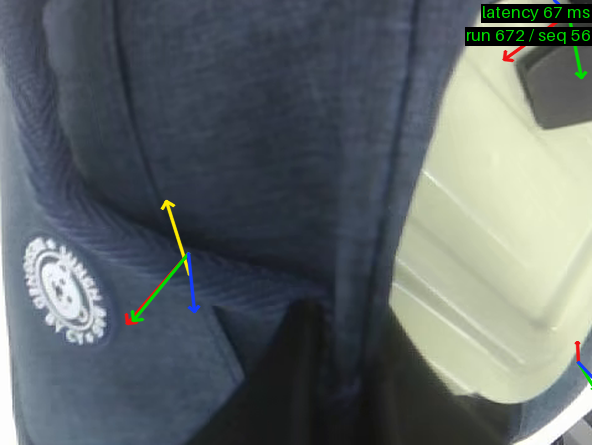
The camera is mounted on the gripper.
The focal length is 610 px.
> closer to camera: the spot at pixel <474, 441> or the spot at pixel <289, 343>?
The spot at pixel <474, 441>
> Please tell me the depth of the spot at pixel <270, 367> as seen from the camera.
9.4 centimetres
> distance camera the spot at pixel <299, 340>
10.2 centimetres
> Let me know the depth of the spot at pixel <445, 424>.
7.8 centimetres
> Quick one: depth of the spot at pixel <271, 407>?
8.3 centimetres
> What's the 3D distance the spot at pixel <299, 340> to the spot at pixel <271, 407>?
2.0 centimetres
